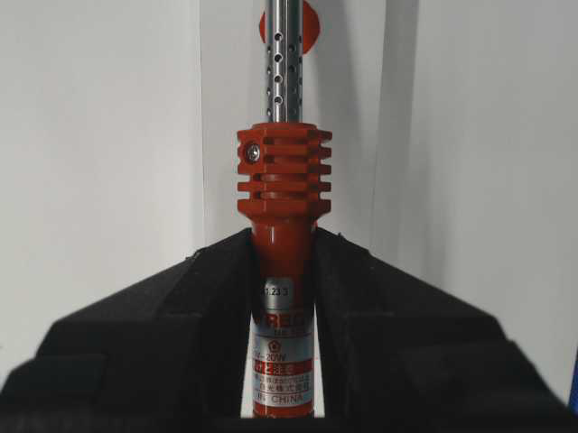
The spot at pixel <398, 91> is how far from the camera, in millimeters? 197 mm
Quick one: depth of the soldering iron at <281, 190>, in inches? 5.6 in
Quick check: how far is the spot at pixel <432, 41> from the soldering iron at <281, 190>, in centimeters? 8.7 cm
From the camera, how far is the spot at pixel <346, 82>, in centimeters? 18.2 cm
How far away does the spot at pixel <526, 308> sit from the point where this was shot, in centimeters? 21.9 cm
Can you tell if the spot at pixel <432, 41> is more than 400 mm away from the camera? no
